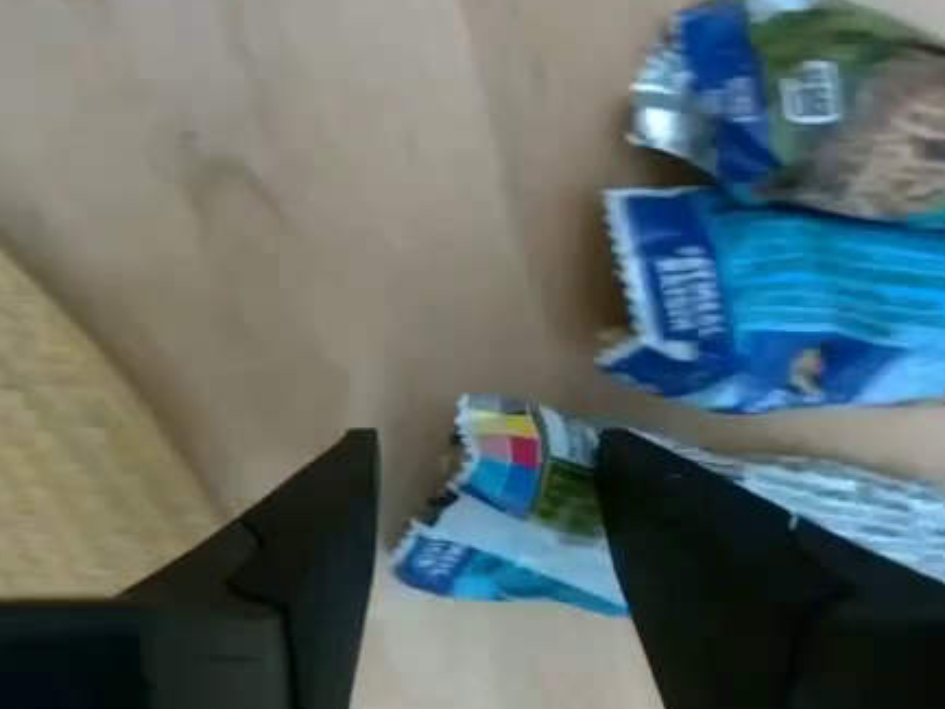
What's the fingertip-to-target distance if the target is the blue-and-white granola bar at pixel (518, 481)? Use inches.
roughly 0.3 in

